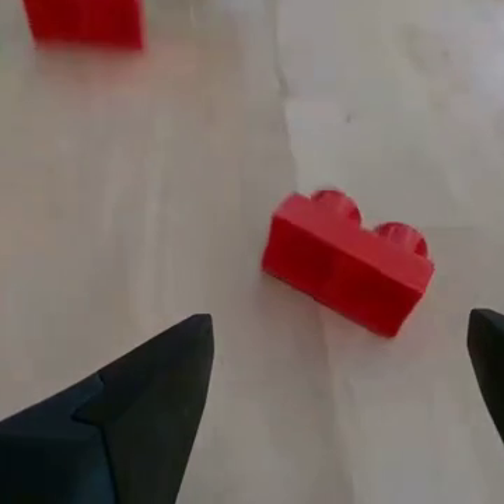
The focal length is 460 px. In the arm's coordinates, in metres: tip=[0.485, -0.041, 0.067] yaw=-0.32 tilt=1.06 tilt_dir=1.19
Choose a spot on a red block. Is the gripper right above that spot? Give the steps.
Red block: at (364, 270)
Spot straight below the gripper: (303, 432)
Error right in the picture ≈ 0.020 m
Error up in the picture ≈ 0.049 m
Picture right, in the arm's axes = (cos(yaw), sin(yaw)) = (cos(-0.32), sin(-0.32)) = (0.949, -0.315)
Picture up, in the arm's axes = (-sin(yaw), cos(yaw)) = (0.315, 0.949)
Move = error right × picture right + error up × picture up = 0.020 × (0.949, -0.315) + 0.049 × (0.315, 0.949) = (0.034, 0.040) m
New position = tip + move = (0.485, -0.041) + (0.034, 0.040) = (0.519, -0.001) m
Distance to move = √(0.034² + 0.040²) = 0.052 m
Lined up (within 0.02 m)? 0.052 ≥ 0.02, so no
